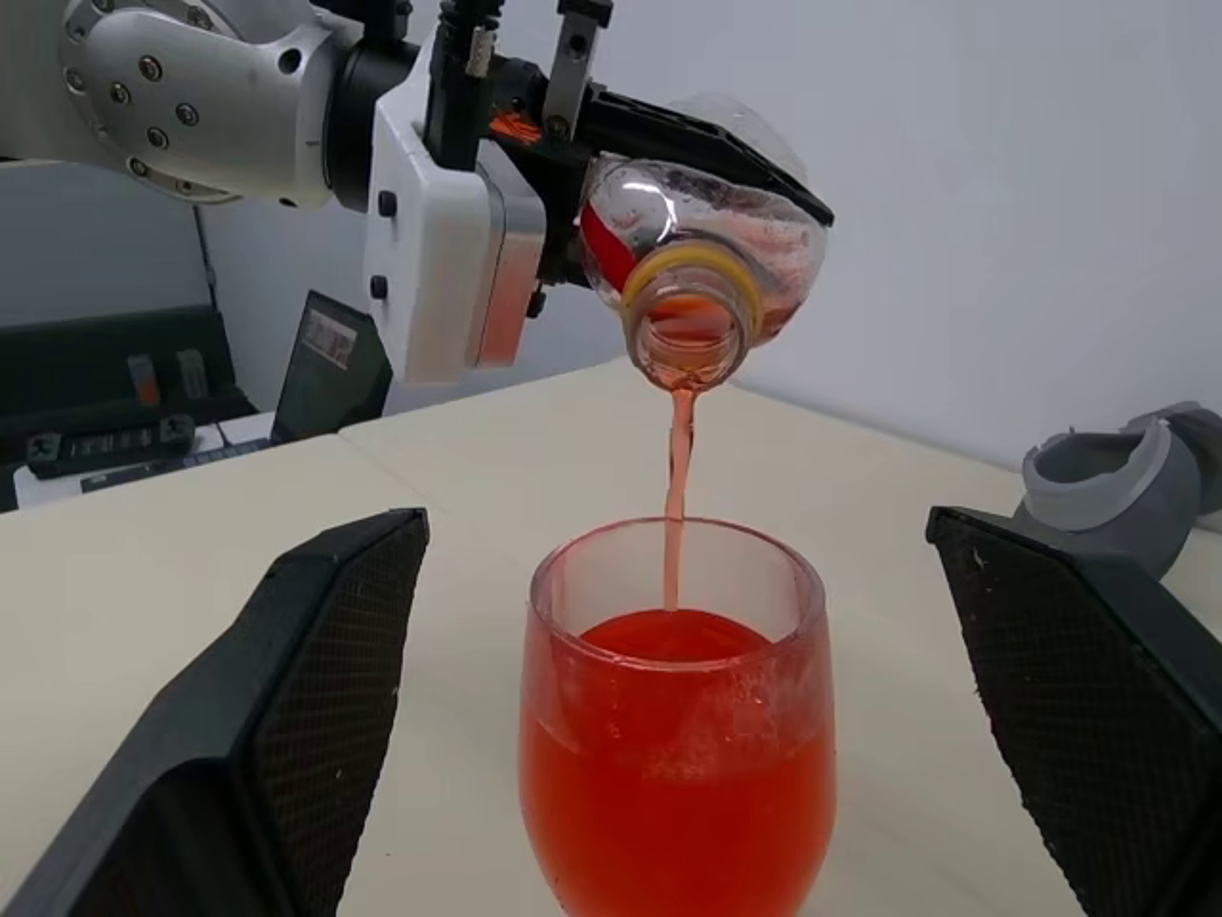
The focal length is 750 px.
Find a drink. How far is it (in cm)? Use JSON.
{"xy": [663, 810], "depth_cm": 14.6}
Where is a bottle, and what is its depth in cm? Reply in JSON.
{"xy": [707, 262], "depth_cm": 17.4}
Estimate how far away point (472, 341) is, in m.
0.17
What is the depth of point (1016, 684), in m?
0.08
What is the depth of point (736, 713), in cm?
14.6
